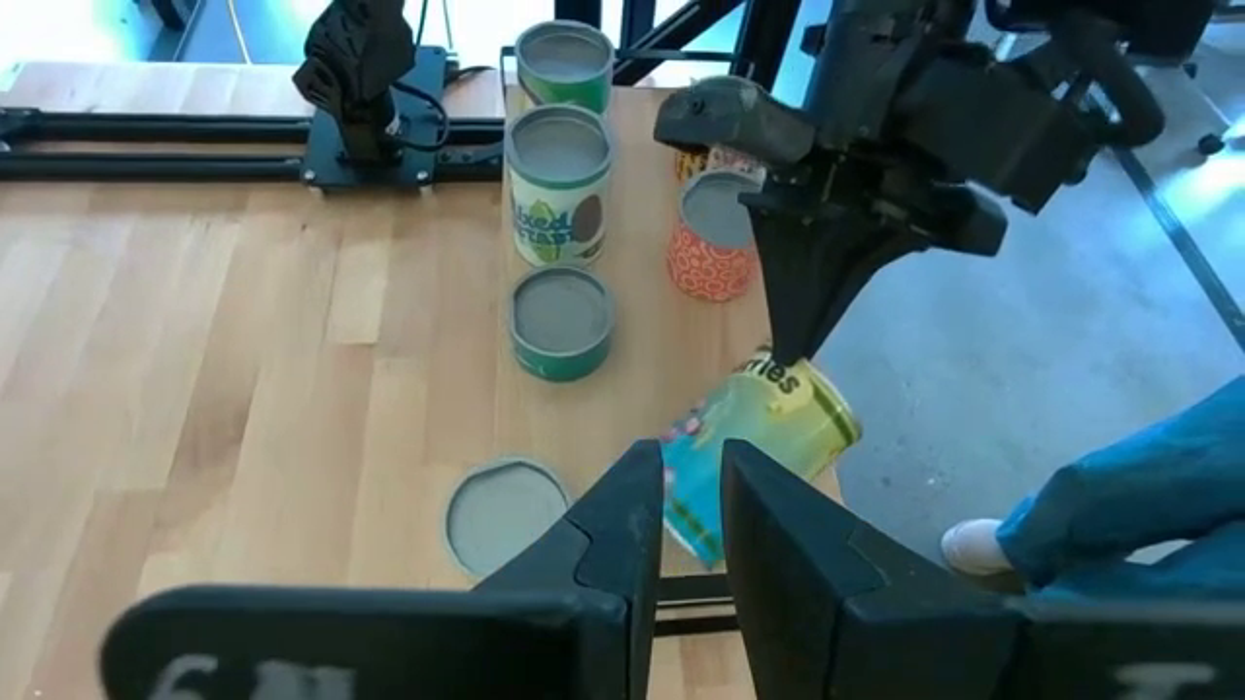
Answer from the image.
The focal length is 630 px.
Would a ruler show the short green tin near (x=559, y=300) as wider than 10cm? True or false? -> false
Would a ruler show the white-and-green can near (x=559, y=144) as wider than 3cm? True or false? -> true
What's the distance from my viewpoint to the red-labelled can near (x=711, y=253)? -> It's about 38.7cm away.
